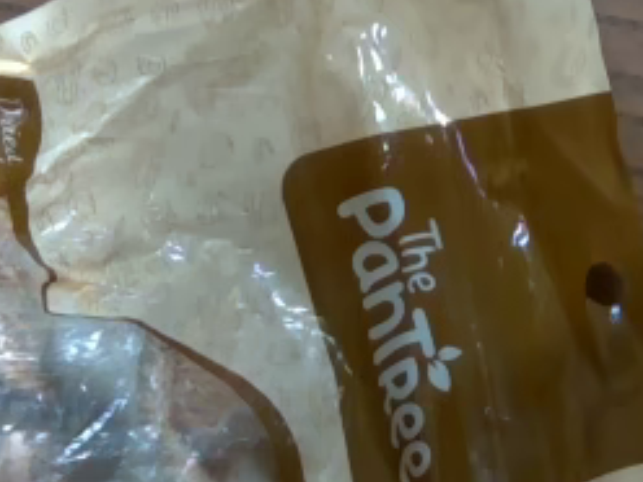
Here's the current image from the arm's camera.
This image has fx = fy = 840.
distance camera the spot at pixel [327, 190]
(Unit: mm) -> 144 mm from the camera.
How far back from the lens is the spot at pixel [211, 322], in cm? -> 15.0 cm, roughly.
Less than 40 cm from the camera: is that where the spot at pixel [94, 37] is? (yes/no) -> yes
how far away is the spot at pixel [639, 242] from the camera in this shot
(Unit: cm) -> It's roughly 15.1 cm from the lens.
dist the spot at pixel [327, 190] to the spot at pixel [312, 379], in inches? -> It comes to 1.3 in.
